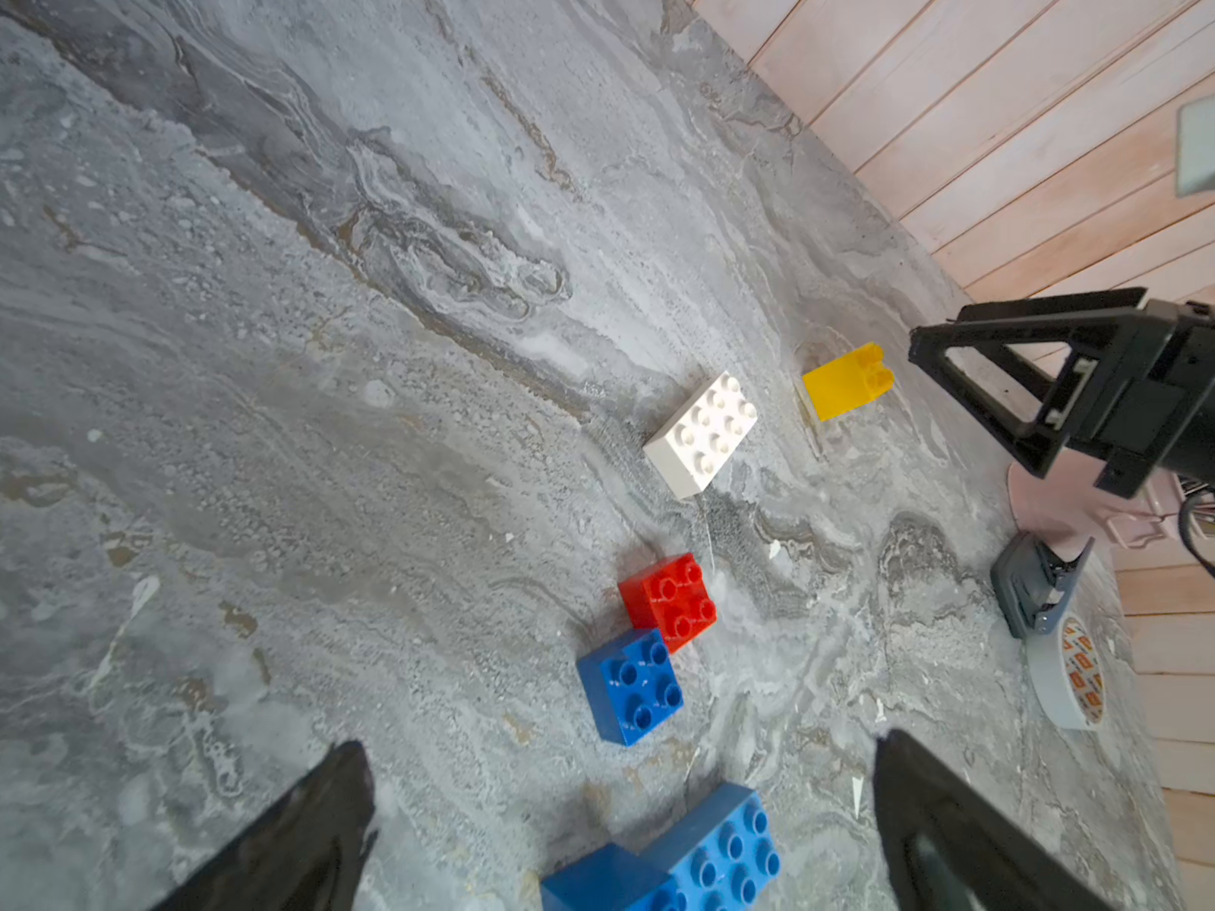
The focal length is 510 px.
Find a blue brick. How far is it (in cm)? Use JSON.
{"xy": [629, 685], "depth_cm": 19.1}
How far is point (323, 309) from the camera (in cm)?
18.6
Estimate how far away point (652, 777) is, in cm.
21.3
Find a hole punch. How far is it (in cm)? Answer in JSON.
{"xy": [1036, 585], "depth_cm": 42.8}
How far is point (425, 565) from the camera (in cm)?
18.4
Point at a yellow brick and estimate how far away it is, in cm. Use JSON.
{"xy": [847, 384], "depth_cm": 31.7}
